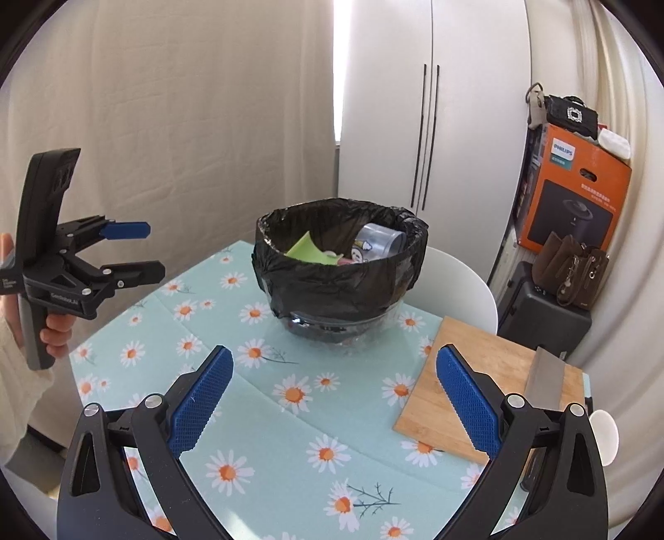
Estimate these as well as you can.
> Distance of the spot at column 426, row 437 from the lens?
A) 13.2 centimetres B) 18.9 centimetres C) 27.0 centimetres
C
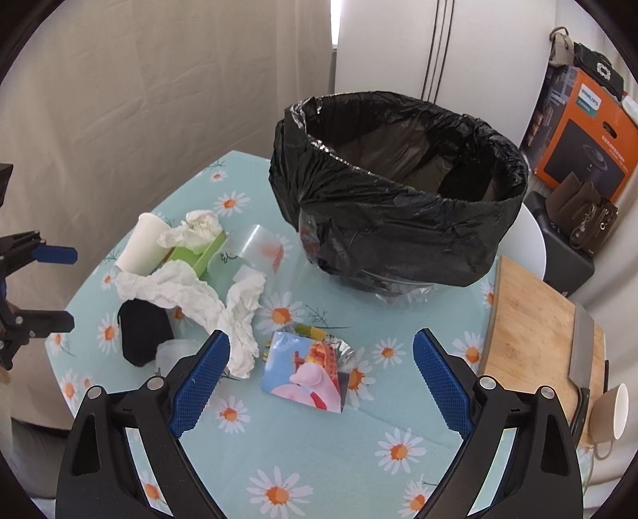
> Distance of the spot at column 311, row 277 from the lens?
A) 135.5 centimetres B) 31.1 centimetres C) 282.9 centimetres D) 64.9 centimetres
B
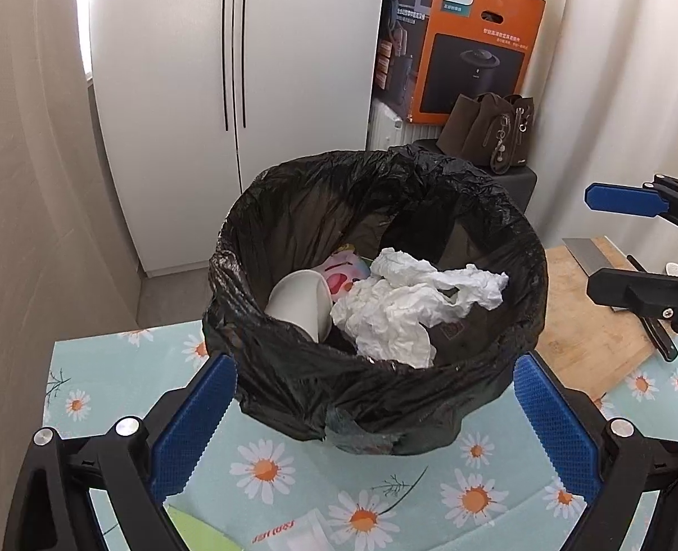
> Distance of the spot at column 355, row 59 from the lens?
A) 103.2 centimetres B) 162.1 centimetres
A
